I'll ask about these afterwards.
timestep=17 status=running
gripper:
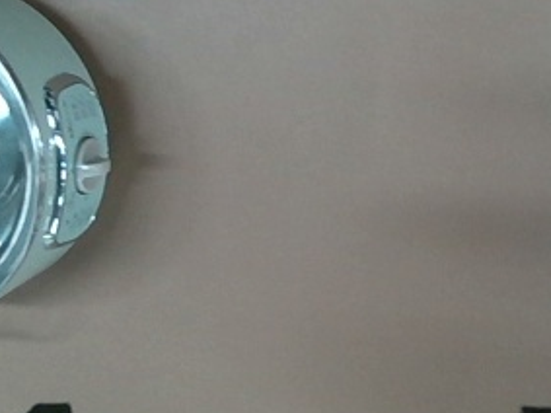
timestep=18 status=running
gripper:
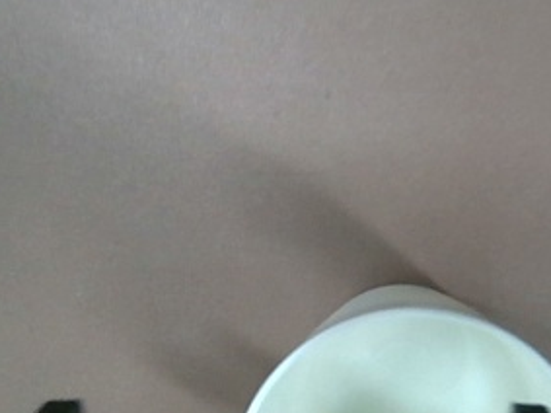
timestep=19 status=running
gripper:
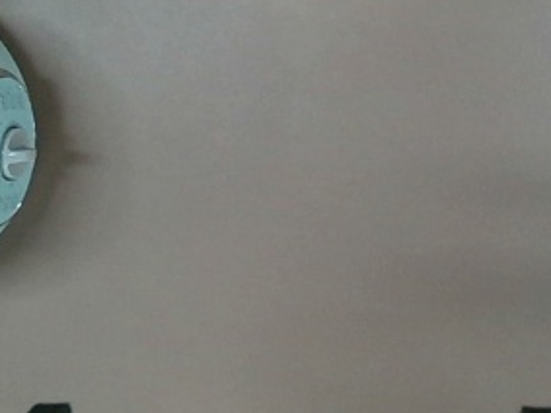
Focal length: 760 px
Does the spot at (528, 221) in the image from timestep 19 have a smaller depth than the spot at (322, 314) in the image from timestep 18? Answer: Nope.
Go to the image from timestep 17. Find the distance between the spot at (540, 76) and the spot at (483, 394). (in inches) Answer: About 10.7 inches.
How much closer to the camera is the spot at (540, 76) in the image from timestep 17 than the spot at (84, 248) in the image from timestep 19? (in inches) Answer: 4.1 inches.
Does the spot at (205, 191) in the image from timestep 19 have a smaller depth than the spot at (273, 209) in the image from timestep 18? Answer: Nope.
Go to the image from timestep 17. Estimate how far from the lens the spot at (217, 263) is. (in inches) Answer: About 25.1 inches.
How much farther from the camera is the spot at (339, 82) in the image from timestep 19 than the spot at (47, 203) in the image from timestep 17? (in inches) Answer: 5.1 inches.
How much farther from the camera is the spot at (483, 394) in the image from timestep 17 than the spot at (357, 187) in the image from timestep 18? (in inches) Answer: 16.0 inches.
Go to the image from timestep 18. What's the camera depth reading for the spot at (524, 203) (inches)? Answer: About 8.9 inches.
